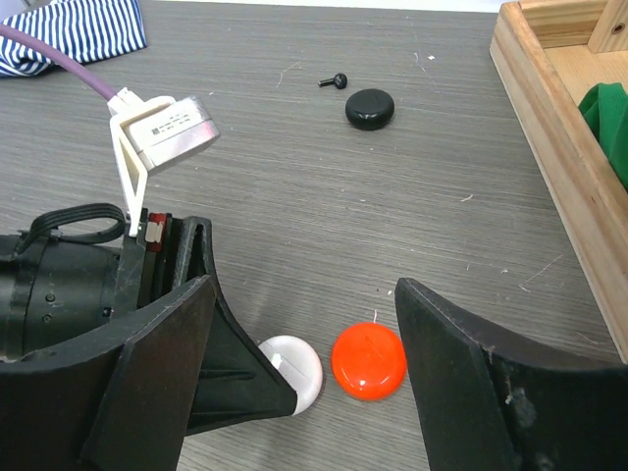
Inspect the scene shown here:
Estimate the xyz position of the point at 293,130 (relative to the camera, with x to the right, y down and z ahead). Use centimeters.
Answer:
(-1.6, -11.5, 40.3)

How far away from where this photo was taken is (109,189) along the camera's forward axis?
388mm

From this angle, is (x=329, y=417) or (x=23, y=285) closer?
(x=23, y=285)

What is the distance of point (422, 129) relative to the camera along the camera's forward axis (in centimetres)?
37.9

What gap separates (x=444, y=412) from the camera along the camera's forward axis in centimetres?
9.7

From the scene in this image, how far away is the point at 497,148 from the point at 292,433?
297 mm

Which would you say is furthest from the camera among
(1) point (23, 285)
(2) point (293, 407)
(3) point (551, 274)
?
(3) point (551, 274)

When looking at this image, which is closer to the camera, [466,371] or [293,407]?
[466,371]

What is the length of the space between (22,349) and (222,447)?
0.439 feet

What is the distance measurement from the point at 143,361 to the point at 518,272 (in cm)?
27.3

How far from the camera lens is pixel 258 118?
1.380 feet

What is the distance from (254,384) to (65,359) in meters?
0.14

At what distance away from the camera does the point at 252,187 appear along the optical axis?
1.196 feet

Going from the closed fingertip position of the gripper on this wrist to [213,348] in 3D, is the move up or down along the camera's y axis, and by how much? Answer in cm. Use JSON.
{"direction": "down", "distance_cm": 3.6}

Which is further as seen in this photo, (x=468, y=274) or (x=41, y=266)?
(x=468, y=274)

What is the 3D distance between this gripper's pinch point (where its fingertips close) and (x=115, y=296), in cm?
8.1

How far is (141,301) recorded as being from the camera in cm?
16.9

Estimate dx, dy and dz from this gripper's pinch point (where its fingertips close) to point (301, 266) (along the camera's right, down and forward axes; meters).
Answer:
(-0.003, 0.003, 0.161)

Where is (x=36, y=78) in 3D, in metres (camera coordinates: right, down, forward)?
(-0.381, -0.227, 0.533)

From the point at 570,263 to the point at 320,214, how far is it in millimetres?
195

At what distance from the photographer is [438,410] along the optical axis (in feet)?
0.34

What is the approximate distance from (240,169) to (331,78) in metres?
0.16

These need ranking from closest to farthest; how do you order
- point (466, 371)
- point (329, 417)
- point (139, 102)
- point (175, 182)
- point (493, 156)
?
1. point (466, 371)
2. point (139, 102)
3. point (329, 417)
4. point (493, 156)
5. point (175, 182)

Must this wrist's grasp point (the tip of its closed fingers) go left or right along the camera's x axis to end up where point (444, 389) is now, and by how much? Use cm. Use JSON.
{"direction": "right", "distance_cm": 3.7}

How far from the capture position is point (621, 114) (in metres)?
0.28

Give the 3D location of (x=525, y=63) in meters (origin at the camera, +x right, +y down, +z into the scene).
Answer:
(0.197, -0.161, 0.347)

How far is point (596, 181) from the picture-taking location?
0.26m
